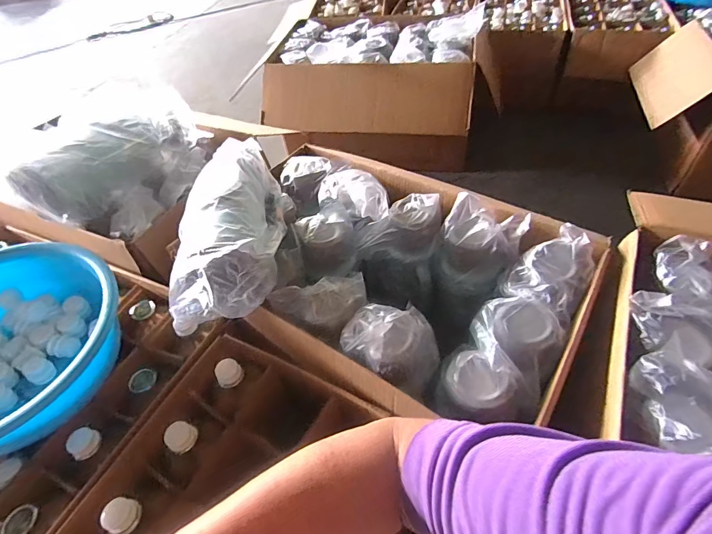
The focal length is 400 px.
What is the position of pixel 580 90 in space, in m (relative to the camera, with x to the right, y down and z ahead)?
(0.903, -0.709, 1.619)

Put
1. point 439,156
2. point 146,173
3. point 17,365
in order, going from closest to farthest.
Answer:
point 17,365
point 146,173
point 439,156

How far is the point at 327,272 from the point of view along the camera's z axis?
2.703 ft

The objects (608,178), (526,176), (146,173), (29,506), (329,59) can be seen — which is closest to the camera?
(29,506)

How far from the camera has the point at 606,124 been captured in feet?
5.244

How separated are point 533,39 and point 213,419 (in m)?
1.728

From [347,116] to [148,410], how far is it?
3.538 ft

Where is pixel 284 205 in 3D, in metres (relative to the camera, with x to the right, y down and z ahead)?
(-0.155, -0.133, 0.869)

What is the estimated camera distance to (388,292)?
36.97 inches

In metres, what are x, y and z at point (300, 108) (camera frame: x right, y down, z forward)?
(-0.188, -0.540, 1.370)

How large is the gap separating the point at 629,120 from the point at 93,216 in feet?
5.751

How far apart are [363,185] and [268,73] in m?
0.763

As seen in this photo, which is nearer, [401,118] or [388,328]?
[388,328]

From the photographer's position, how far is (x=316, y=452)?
26.8 centimetres

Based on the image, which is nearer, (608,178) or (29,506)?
(29,506)

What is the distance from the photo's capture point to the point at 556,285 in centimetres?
67.5

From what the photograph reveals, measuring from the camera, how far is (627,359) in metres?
0.563

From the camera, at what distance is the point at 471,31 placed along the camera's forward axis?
1.377 metres

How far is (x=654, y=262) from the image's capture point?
0.696 meters

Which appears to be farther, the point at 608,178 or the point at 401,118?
the point at 608,178

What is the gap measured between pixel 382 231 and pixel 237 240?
318 millimetres

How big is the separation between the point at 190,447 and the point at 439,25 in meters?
1.477

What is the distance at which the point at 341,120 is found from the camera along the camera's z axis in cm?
137.4
